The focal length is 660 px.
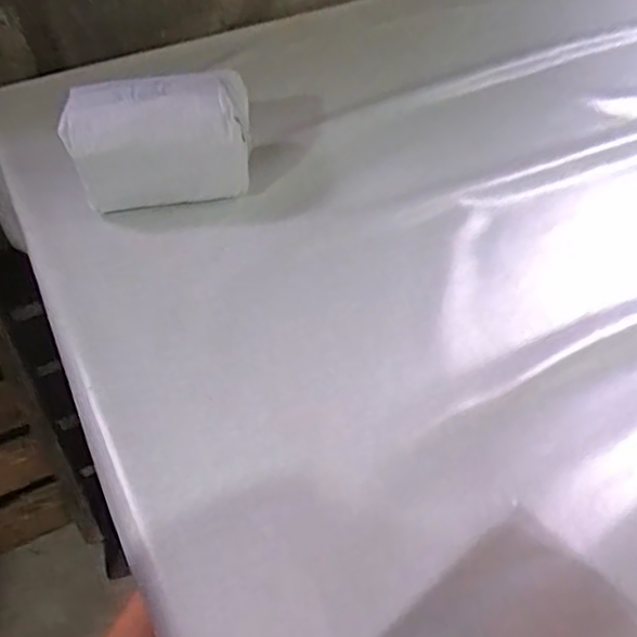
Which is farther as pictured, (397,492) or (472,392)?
(472,392)

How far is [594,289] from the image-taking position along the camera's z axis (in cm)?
60.6

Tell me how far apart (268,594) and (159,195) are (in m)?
0.412

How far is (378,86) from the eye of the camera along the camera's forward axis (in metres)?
0.834

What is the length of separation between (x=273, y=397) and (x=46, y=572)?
0.941 meters

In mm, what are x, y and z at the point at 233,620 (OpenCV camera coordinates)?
(-52, 183, 409)

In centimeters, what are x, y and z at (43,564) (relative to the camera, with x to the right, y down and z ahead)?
(-50.6, 45.4, 122.5)

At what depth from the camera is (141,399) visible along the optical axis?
51.8 centimetres

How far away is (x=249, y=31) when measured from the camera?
0.970 m

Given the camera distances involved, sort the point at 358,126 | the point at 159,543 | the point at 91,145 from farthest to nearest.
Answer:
the point at 358,126, the point at 91,145, the point at 159,543

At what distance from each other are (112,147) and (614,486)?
52.0 cm

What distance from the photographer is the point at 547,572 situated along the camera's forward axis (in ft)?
1.399

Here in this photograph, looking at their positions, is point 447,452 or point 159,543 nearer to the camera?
point 159,543

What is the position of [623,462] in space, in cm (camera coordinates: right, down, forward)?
(21.6, 10.1, 48.1)

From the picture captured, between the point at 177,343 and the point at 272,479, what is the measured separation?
6.31 inches

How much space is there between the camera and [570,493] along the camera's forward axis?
1.524 feet

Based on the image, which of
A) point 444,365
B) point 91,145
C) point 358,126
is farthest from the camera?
point 358,126

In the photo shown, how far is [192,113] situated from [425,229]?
9.70 inches

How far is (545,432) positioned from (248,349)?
240mm

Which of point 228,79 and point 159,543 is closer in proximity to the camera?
point 159,543

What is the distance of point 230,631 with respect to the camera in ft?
1.331

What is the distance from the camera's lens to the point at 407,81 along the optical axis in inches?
33.85

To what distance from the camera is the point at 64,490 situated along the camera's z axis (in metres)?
1.233
